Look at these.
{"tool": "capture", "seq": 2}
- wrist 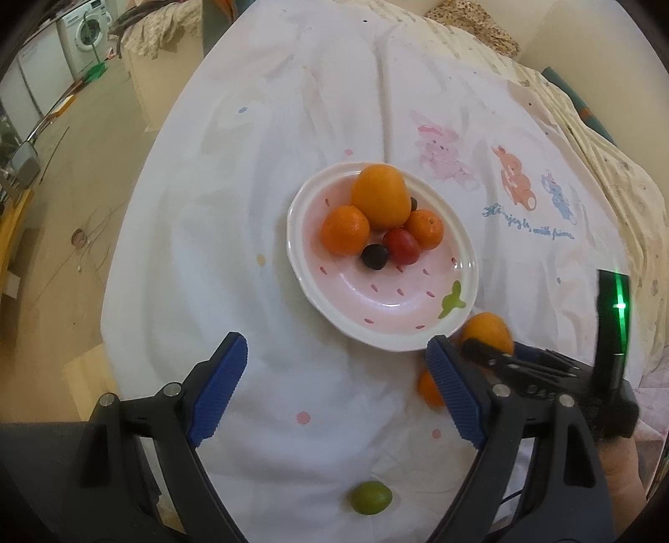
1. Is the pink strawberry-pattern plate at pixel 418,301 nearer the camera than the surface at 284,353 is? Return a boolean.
false
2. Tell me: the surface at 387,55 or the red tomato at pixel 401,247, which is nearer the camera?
Pretty sure it's the red tomato at pixel 401,247.
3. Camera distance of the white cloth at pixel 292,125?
0.265 m.
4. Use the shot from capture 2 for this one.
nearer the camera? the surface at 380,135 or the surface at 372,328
It's the surface at 372,328.
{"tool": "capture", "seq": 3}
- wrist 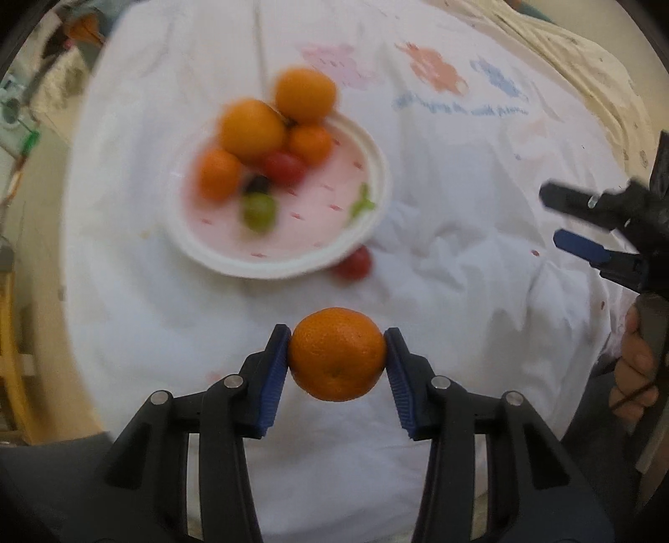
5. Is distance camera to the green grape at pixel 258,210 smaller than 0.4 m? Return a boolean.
true
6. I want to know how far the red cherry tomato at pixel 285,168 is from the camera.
0.200 m from the camera.
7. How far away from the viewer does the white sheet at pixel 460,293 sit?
Somewhere near 0.203 m.
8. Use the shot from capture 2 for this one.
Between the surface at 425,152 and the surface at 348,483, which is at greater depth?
That would be the surface at 425,152.
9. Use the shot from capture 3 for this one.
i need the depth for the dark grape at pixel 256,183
Roughly 0.199 m.
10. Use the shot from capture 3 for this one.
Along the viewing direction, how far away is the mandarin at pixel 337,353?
I'd say 0.097 m.
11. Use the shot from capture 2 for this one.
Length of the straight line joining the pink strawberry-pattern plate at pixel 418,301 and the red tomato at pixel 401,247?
I get 0.056 m.
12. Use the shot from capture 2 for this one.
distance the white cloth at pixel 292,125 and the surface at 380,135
They're about 0.117 m apart.
